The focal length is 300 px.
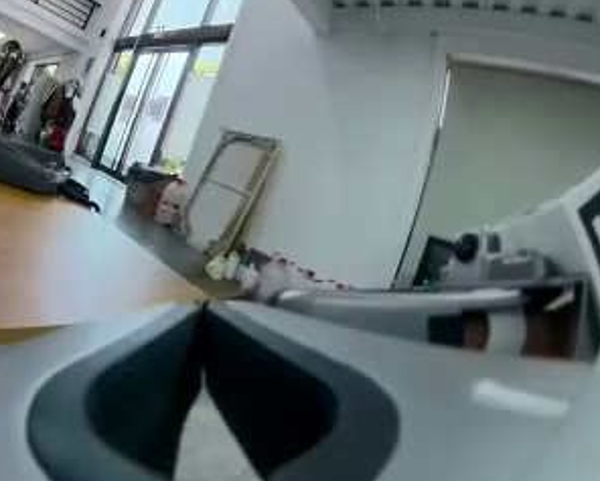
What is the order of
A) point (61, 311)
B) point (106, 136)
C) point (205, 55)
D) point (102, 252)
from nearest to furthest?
point (61, 311)
point (102, 252)
point (205, 55)
point (106, 136)

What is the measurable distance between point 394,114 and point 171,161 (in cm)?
281.7

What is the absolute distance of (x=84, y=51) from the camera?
4.27 metres

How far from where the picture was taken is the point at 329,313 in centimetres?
13.3

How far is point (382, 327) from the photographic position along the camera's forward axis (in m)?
0.13

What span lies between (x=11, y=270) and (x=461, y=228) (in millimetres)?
2764

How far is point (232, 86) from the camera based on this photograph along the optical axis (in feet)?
10.04

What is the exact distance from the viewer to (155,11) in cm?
403.2

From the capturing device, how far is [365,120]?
2572 millimetres

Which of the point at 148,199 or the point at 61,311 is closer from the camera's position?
the point at 61,311

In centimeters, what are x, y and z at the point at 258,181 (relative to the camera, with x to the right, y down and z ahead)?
(-36.4, -52.8, 277.7)

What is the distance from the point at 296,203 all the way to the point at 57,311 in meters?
2.49

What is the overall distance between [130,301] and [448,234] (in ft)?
8.34

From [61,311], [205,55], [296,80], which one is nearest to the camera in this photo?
[61,311]

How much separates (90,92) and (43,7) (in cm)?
219.5

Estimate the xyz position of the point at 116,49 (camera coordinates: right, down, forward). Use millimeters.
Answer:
(-3343, -3567, 4289)

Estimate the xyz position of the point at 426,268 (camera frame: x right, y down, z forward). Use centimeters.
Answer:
(74.6, 18.3, 192.0)

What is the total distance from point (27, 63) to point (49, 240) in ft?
28.32

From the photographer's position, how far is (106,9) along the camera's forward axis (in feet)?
13.55

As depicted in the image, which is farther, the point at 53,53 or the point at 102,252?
the point at 53,53

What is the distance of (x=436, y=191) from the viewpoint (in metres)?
2.56

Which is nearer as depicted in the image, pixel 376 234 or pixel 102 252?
pixel 102 252

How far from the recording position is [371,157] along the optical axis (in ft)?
8.40
